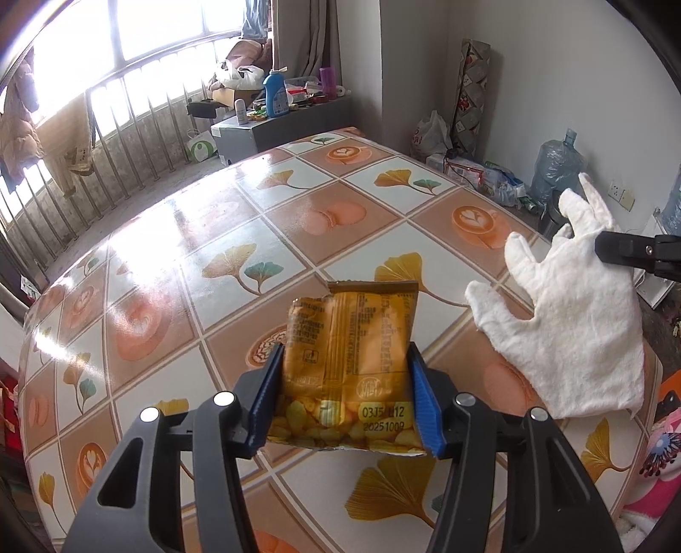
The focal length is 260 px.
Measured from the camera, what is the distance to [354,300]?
0.110 metres

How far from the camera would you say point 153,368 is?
14.3cm

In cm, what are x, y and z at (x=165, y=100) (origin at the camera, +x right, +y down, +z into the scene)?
(-129.6, -137.8, 123.3)

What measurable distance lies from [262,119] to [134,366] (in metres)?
0.930

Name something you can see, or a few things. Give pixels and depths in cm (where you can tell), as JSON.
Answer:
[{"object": "glove", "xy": [575, 319]}, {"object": "torn yellow snack wrapper", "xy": [349, 366], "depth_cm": 9.6}, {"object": "cluttered cabinet", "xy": [277, 119], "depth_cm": 77.8}, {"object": "patterned table", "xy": [221, 238], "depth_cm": 22.5}]

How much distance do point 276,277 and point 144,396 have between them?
0.432ft

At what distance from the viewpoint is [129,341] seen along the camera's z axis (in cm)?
15.6

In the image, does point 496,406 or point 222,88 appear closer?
point 496,406

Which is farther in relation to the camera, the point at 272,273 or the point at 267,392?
the point at 272,273

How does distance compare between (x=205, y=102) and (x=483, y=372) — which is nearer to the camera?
(x=483, y=372)

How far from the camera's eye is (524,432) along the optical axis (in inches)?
2.19

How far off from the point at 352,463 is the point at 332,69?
1251 millimetres

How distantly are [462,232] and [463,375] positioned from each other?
0.128 metres

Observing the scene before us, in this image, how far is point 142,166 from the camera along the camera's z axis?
4.693 feet

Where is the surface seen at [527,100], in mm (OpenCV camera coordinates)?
(973, -967, 831)

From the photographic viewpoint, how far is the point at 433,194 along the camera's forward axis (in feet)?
0.804

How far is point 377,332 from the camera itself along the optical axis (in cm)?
10.3

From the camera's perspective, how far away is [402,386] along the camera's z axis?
0.091m
